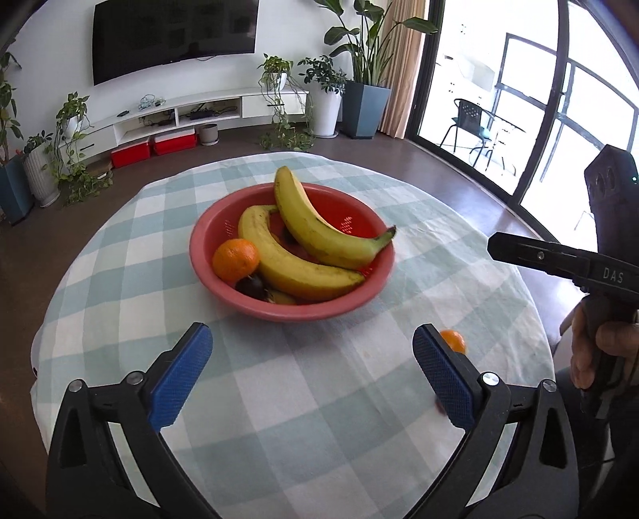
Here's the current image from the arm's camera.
Does a 0.7 inches opening suffice to grasp the orange near (236, 258) across its width?

No.

Please tell me the depth of the orange near (236, 258) as seen from the camera. Answer in inches.

Approximately 7.1 inches.

